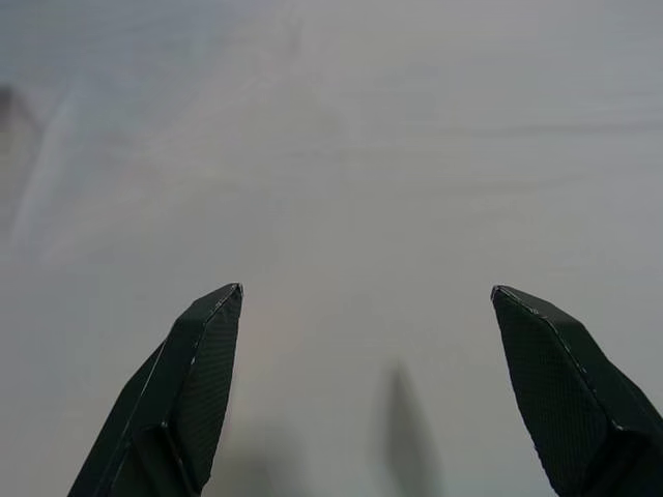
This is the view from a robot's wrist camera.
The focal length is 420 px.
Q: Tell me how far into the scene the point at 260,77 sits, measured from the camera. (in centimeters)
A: 36.5
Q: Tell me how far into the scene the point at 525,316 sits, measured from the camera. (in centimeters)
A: 9.1
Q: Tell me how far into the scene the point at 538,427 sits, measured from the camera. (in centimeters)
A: 8.4
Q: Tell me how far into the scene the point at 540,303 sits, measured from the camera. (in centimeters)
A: 9.2
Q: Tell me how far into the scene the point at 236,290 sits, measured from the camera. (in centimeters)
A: 10.5
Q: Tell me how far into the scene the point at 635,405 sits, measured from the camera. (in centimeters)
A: 6.5
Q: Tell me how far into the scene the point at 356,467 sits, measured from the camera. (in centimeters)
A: 15.9
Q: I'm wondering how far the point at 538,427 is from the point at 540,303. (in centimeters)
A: 2.5
